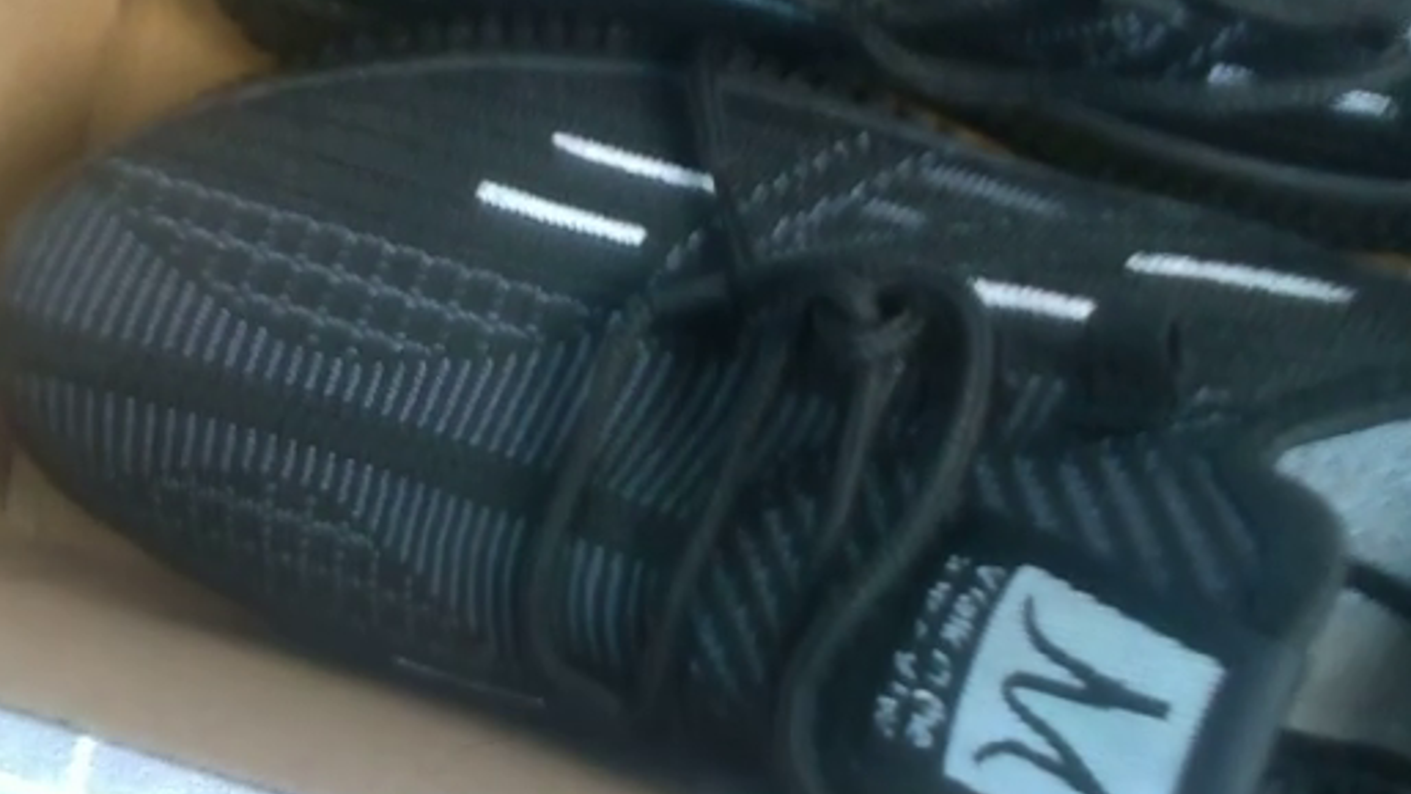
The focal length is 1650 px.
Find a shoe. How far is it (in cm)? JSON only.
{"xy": [610, 394], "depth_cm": 21.9}
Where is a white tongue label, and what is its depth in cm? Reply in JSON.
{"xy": [1085, 704], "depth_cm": 16.9}
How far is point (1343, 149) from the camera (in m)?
0.24
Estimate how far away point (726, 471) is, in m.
0.21
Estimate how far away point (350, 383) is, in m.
0.23
